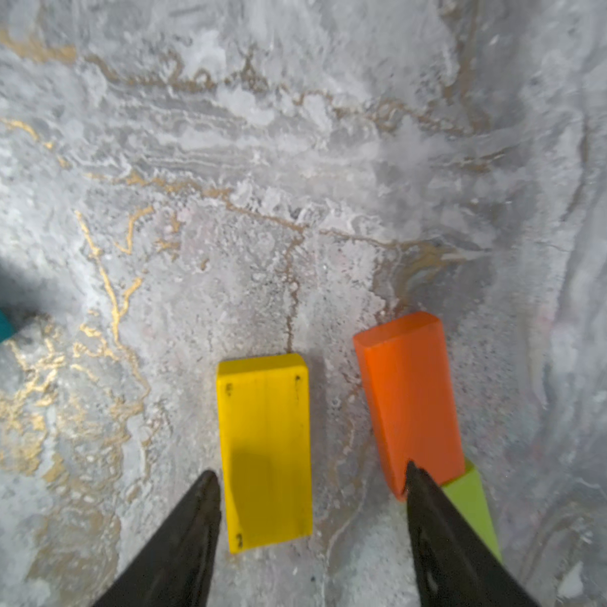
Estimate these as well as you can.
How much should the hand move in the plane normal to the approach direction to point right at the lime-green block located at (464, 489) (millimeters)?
56 millimeters to the right, 33 millimeters down
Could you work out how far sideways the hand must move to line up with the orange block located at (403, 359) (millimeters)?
29 millimeters to the right
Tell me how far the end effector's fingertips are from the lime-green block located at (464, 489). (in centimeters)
7.0 centimeters
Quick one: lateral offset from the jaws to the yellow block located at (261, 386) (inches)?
0.7 inches to the left
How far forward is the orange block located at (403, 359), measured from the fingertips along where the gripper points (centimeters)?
3.2 centimeters
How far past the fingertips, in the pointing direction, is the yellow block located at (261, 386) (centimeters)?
2.1 centimeters
